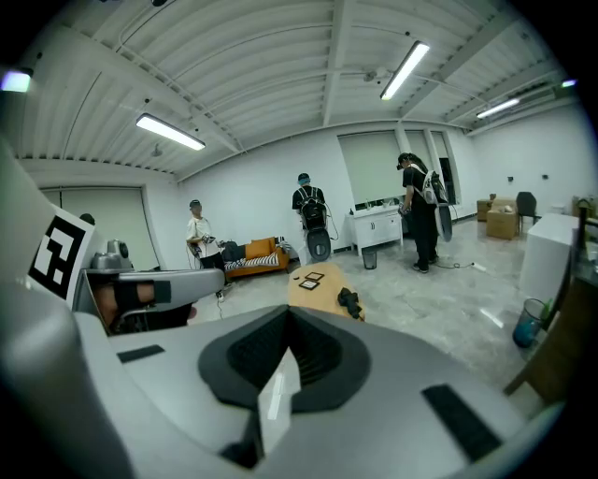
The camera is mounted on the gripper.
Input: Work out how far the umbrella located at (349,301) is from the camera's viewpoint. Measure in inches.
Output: about 29.2 in
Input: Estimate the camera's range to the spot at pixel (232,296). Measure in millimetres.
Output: about 2122 mm
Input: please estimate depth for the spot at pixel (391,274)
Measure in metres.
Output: about 1.597 m
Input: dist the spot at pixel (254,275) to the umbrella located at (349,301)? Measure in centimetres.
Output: about 233.1 cm
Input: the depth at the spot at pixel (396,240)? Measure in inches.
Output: about 102.9 in
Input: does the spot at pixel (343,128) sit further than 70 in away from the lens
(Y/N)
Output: Y
